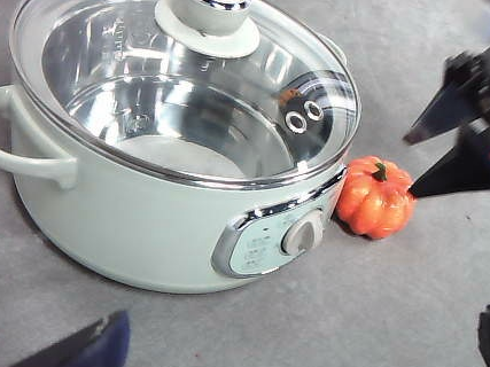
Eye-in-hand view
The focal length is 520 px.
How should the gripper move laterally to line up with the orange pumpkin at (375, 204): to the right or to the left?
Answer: right
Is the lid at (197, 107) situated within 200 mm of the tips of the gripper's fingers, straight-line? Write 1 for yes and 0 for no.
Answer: 0
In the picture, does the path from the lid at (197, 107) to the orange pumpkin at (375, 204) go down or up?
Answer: down
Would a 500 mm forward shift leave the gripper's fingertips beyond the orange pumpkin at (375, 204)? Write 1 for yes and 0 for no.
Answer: 1
